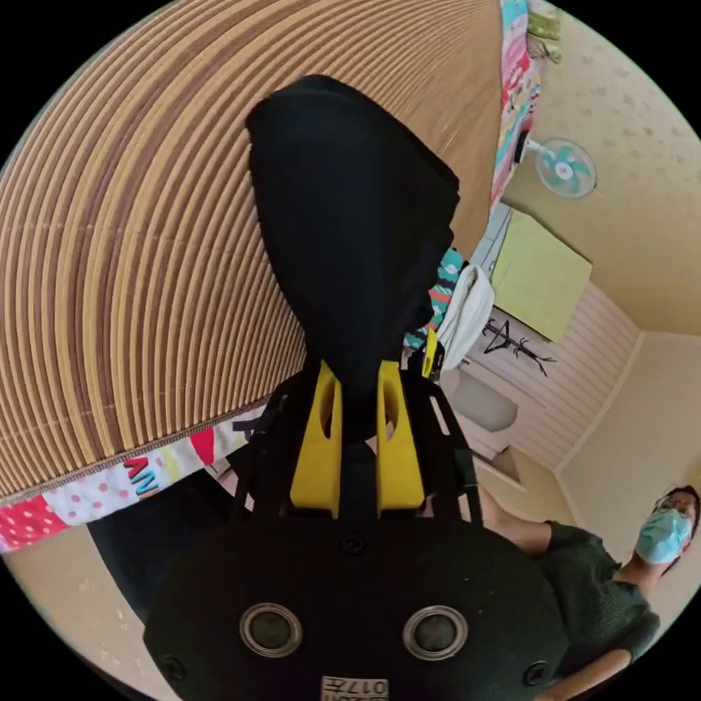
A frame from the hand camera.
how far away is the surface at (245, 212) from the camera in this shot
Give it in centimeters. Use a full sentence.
The range from the camera to the surface at (245, 212) is 10.6 centimeters.
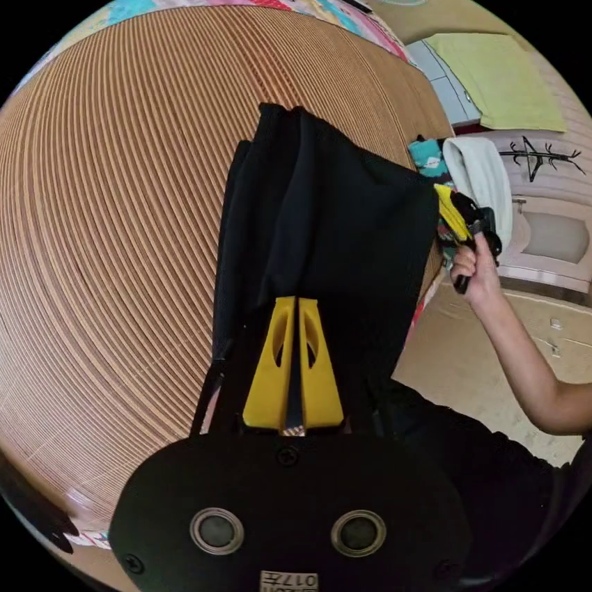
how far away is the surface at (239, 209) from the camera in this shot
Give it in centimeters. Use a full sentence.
The range from the camera to the surface at (239, 209) is 12.7 centimeters.
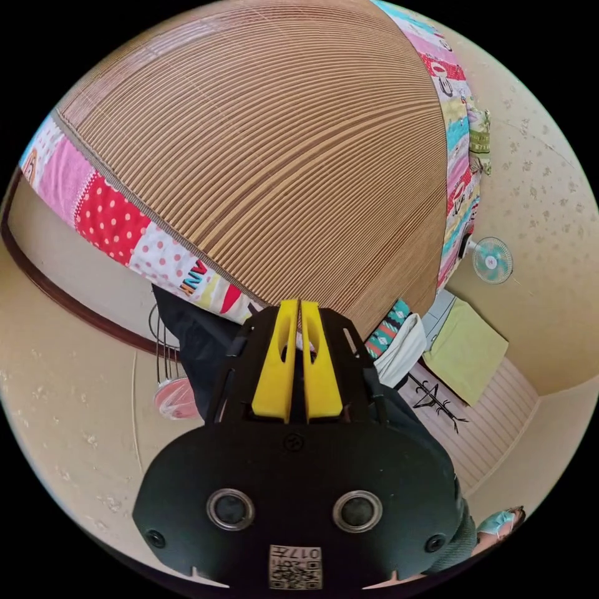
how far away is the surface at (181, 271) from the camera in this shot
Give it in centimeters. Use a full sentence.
The range from the camera to the surface at (181, 271) is 17.3 centimeters.
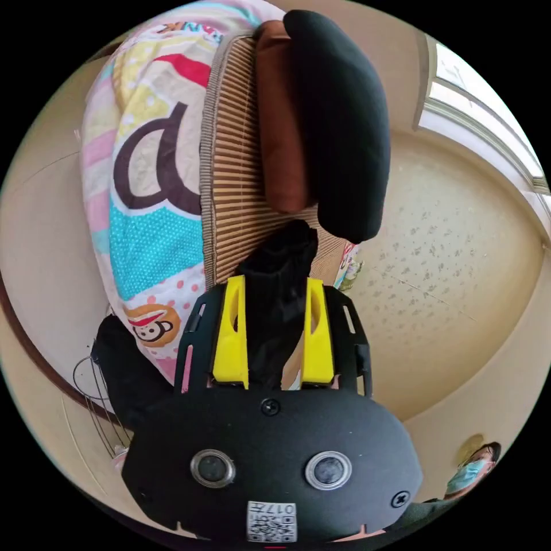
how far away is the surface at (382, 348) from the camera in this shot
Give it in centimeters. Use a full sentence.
The range from the camera to the surface at (382, 348) is 144.2 centimeters.
